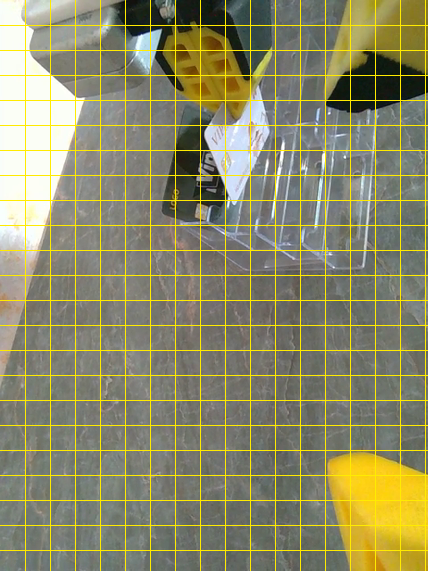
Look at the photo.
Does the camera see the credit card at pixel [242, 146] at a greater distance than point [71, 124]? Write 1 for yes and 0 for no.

0

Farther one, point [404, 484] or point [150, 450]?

Point [150, 450] is further away.

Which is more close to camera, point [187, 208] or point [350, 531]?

Point [350, 531].

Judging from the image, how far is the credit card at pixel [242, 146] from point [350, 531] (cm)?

Estimated: 21.5 cm.

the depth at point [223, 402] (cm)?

Approximately 29.5 cm.

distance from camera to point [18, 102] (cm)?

Approximately 51.4 cm.

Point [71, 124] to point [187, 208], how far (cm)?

Roughly 46.1 cm in a straight line.

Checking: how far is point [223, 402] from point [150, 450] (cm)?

~8.8 cm

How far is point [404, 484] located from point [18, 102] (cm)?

Just about 63.5 cm.

